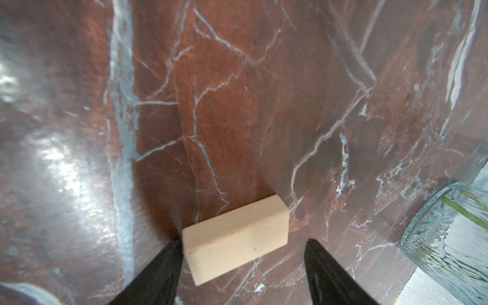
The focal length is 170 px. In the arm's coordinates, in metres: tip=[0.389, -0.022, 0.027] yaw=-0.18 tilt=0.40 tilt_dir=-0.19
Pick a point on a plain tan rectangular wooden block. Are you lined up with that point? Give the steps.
Plain tan rectangular wooden block: pixel (234, 246)
Where the gripper would land: (243, 248)
Offset right in the image ≈ -0.005 m
Offset up in the image ≈ 0.005 m
Image right, in the arm's axes = (cos(yaw), sin(yaw)) = (cos(-0.18), sin(-0.18)) = (0.984, -0.179)
Image up, in the arm's axes = (-sin(yaw), cos(yaw)) = (0.179, 0.984)
Move = offset right × image right + offset up × image up = -0.005 × (0.984, -0.179) + 0.005 × (0.179, 0.984) = (-0.004, 0.006) m
New position = tip + move = (0.389, -0.022) + (-0.004, 0.006) = (0.385, -0.016) m
Length of the move = √((-0.004)² + 0.006²) = 0.007 m
Lined up (within 0.02 m)? 0.007 < 0.02, so yes
